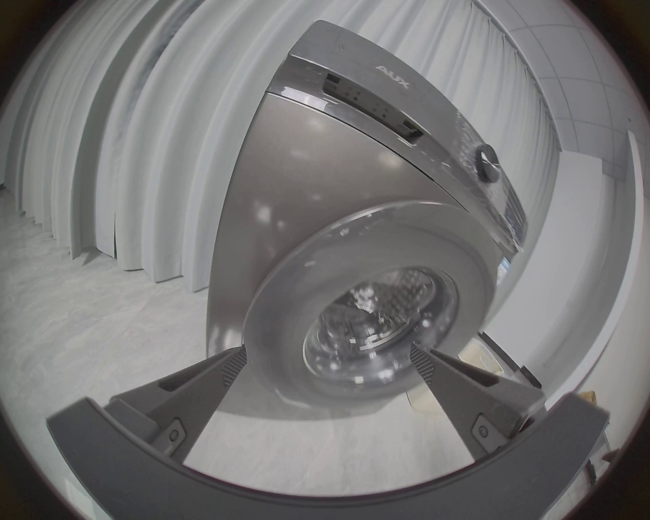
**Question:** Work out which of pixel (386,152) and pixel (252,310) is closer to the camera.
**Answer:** Looks like pixel (386,152).

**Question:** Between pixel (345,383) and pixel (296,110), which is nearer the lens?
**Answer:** Going with pixel (296,110).

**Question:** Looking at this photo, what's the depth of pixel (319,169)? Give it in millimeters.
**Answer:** Depth: 168 millimeters.

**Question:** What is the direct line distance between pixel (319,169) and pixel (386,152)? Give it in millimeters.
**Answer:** 77 millimeters

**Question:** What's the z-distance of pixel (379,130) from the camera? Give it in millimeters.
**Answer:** I'd estimate 156 millimeters.

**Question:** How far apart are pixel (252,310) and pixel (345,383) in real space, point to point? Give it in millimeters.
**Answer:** Just about 319 millimeters.

